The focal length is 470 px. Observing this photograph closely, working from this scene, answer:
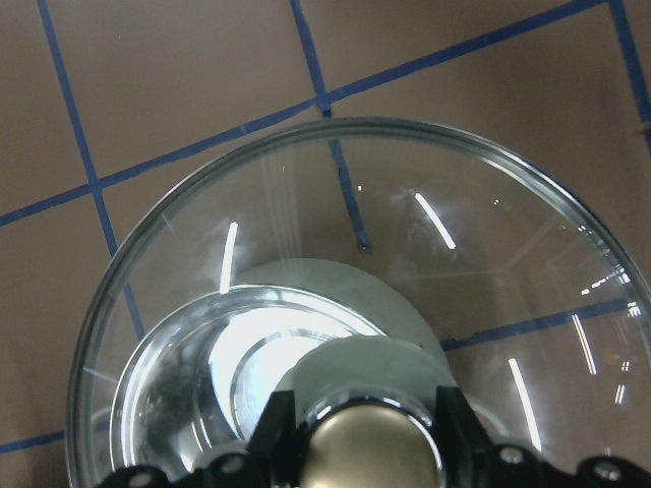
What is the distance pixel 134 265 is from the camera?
0.219 meters

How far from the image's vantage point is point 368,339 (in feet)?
0.520

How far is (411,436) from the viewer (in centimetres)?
13.3

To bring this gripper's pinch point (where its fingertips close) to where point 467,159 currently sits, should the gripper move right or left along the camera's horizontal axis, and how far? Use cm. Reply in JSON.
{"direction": "right", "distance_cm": 5.1}

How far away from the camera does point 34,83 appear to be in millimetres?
480

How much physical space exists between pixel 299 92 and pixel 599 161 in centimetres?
25.6

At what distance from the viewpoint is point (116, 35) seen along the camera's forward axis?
1.499ft

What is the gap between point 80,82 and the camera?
469 mm

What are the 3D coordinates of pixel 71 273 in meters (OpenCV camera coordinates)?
(-0.264, 0.031, 0.487)

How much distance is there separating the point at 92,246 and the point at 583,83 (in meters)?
0.472

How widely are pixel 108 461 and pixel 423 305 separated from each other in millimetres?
286

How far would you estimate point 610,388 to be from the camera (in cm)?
38.6

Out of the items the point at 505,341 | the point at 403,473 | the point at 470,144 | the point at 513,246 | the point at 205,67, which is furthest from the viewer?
the point at 205,67

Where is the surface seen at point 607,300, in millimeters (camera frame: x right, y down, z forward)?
(223, 45, 375)

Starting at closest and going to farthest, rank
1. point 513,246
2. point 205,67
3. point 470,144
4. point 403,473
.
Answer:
1. point 403,473
2. point 470,144
3. point 513,246
4. point 205,67

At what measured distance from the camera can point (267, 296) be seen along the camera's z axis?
0.248 metres

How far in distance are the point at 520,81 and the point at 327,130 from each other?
24.2 cm

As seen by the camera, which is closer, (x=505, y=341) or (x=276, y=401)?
(x=276, y=401)

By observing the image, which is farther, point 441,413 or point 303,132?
point 303,132

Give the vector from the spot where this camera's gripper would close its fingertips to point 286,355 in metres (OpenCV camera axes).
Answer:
(-0.039, 0.016, 0.152)

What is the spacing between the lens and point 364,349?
15.7 centimetres

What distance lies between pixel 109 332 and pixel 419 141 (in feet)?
0.553

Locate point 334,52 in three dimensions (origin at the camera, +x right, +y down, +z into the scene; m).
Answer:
(0.006, -0.168, 0.414)

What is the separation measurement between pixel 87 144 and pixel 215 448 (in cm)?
33.9

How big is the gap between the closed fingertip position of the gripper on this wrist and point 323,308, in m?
0.101

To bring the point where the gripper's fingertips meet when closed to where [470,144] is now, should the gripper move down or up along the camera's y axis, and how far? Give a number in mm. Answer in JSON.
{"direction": "up", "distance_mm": 101}

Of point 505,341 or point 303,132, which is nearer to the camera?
point 303,132
